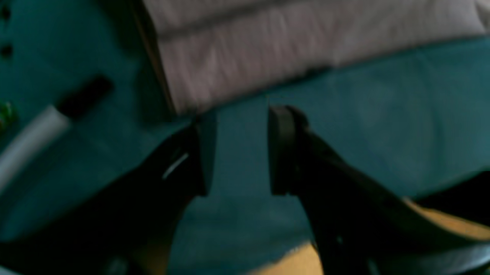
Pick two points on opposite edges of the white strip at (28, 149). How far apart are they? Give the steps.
Actual size ≈ 2.1 cm
Endpoints: (16, 137), (35, 157)
Size in the image = √((35 - 16)² + (157 - 137)²) = 28 px
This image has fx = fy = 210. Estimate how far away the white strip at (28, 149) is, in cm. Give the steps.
Depth = focal length × actual size / size in the image = 210 × 2.1 / 28 = 15.8 cm
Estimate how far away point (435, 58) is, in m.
0.211
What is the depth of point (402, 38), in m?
0.204
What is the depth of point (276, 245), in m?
0.189
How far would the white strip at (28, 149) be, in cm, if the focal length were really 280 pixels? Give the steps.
Depth = focal length × actual size / size in the image = 280 × 2.1 / 28 = 21.0 cm
